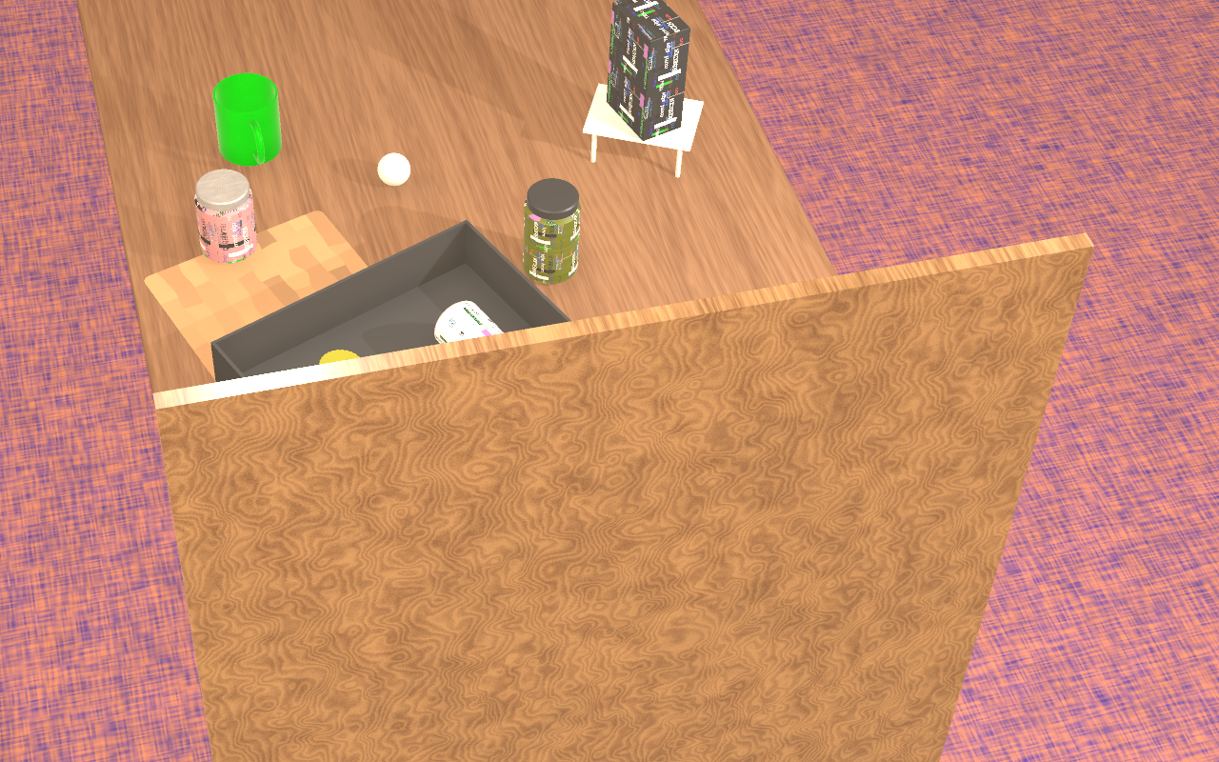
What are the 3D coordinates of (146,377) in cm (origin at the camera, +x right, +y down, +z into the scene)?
(-84.0, -0.6, 381.3)

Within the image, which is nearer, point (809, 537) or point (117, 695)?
point (809, 537)

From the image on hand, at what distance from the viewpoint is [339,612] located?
2.169m

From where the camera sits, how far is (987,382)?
2196 millimetres

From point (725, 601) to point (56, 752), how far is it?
138.9 cm

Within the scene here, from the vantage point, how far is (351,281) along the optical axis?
2.641 m

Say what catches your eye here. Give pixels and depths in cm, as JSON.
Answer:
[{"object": "mug", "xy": [248, 119], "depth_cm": 282.1}, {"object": "box", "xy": [648, 66], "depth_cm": 276.6}]

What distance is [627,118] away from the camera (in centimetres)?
287.5

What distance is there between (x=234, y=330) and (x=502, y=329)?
0.343 metres

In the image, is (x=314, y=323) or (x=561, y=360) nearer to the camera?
(x=561, y=360)

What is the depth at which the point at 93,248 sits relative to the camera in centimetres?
403.4

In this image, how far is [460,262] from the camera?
275.9cm

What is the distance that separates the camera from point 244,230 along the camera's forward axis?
2714 millimetres

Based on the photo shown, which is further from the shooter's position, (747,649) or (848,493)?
(747,649)

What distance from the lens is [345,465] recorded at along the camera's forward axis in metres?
2.004

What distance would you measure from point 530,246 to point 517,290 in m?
0.069

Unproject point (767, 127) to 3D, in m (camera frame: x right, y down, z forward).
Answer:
(0.328, -0.528, 4.375)

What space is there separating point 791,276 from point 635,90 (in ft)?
1.074
